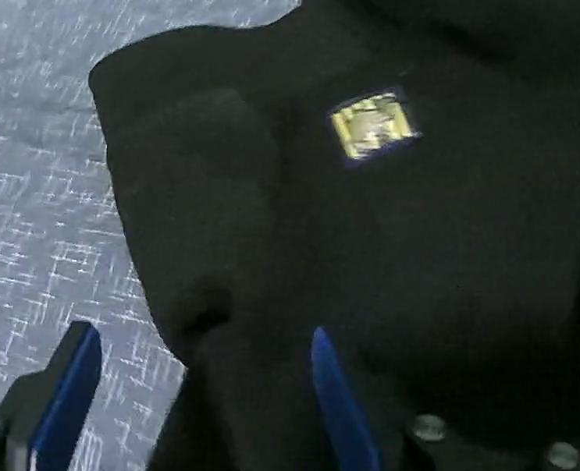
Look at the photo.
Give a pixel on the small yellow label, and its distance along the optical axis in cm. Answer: <372, 129>, 18 centimetres
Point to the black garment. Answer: <482, 222>
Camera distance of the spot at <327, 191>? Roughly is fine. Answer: 17 centimetres, roughly.
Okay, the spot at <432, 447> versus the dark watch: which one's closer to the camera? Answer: I can't find the dark watch in this picture.
